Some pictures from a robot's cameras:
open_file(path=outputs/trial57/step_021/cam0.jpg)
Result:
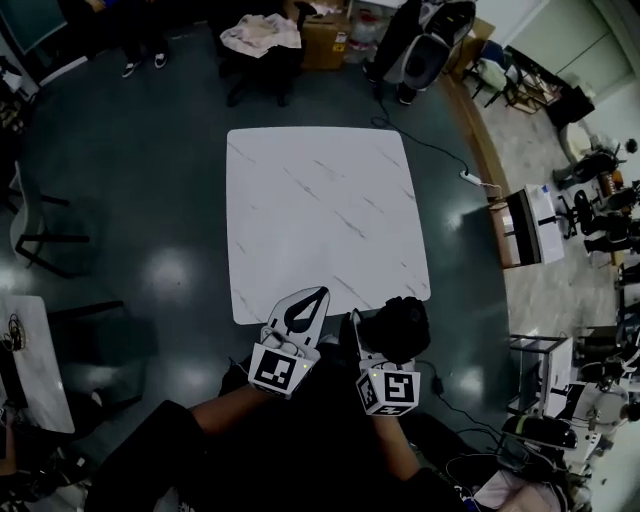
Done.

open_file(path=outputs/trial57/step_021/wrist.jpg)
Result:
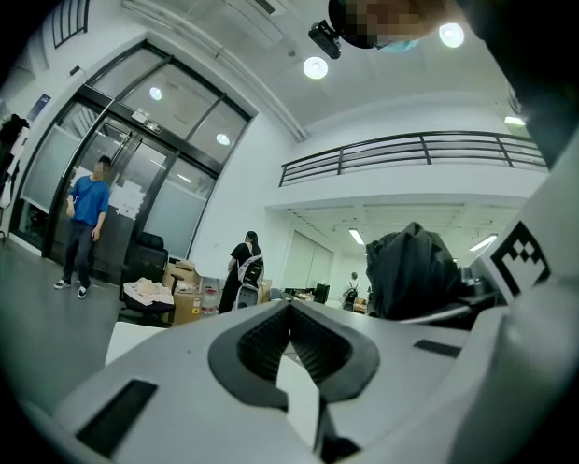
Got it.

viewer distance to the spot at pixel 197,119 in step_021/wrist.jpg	2.2 m
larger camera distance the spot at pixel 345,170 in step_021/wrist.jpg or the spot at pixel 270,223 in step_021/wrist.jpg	the spot at pixel 270,223 in step_021/wrist.jpg
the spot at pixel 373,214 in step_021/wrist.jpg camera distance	2.7 m
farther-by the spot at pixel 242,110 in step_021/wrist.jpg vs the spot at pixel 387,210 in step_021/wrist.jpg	0.4 m
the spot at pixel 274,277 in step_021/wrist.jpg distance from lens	3.6 m
